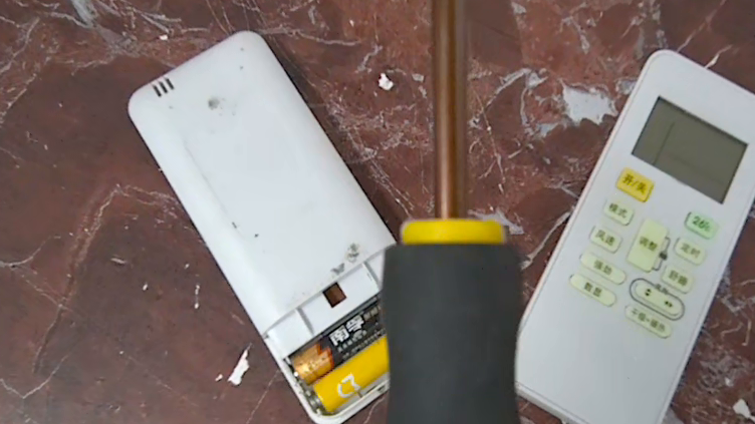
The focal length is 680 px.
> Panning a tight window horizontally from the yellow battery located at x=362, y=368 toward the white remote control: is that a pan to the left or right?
right
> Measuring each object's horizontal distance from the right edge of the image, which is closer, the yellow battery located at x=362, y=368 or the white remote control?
the white remote control
